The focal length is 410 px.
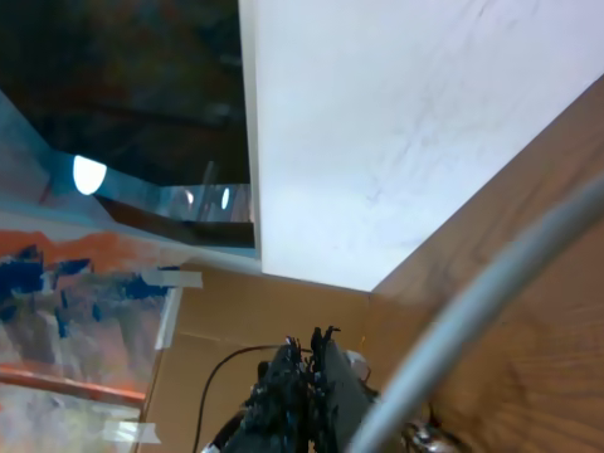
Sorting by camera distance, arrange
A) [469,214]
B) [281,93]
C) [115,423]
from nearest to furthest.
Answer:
[281,93]
[469,214]
[115,423]

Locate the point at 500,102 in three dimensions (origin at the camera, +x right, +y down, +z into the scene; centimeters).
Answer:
(22.6, -14.1, 46.4)

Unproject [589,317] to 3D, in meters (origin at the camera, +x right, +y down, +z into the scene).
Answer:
(0.257, 0.082, 0.365)

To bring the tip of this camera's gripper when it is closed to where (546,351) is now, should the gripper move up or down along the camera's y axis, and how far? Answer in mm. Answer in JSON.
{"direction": "down", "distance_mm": 92}

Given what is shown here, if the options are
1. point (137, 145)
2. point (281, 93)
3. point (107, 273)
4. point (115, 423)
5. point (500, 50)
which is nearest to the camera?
point (500, 50)

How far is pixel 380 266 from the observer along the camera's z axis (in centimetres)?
105.5

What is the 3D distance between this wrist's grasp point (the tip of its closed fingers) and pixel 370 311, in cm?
116.9

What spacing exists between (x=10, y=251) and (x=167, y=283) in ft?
1.702

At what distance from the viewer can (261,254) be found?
116.7cm

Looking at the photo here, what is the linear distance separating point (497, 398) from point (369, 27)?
440 millimetres

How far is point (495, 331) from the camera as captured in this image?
1.696 ft

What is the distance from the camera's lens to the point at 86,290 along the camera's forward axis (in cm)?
125.6

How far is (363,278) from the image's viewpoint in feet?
3.906

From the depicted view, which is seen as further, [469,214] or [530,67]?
[469,214]

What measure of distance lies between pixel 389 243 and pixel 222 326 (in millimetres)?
614

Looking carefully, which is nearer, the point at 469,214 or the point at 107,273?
the point at 469,214

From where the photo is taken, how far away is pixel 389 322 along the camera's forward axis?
3.282 feet

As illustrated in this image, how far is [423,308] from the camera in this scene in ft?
2.588

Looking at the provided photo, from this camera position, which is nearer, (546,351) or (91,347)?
(546,351)

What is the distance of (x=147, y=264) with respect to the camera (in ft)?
4.263

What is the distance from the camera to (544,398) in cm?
40.5

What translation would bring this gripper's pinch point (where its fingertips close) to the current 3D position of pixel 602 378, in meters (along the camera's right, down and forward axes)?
(0.251, 0.092, 0.244)

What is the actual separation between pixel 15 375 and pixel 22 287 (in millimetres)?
260

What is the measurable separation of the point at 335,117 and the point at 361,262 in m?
0.577

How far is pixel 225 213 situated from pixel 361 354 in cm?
58.4

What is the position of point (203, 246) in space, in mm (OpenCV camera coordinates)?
(-322, 63, 1328)

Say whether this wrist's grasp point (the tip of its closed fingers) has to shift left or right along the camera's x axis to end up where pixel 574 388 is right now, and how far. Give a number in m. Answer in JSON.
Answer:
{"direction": "right", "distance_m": 0.247}
